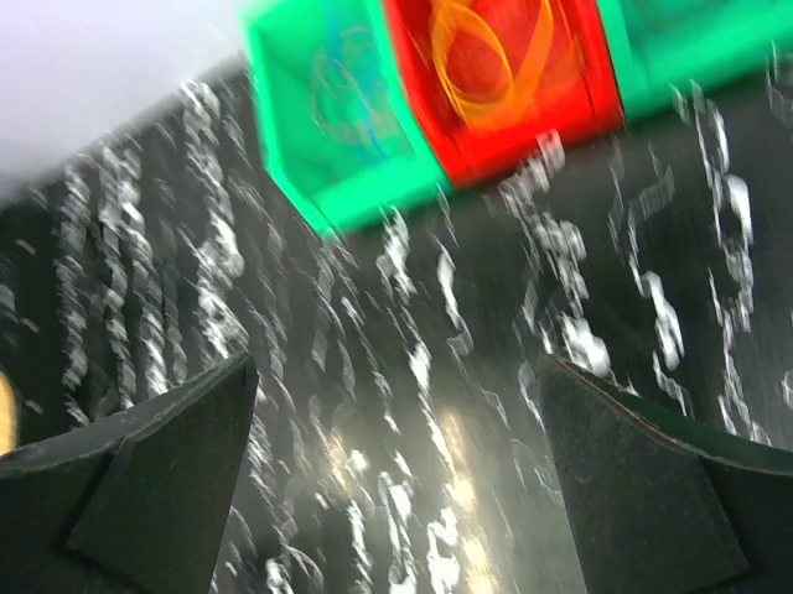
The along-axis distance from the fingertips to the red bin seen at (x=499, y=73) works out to 26.8 centimeters.
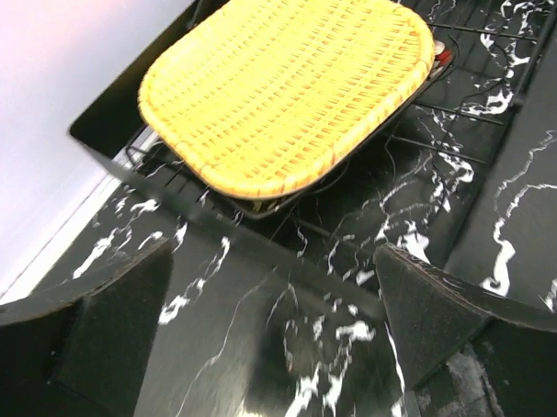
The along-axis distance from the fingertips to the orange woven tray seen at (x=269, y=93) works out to 16.6 centimeters.
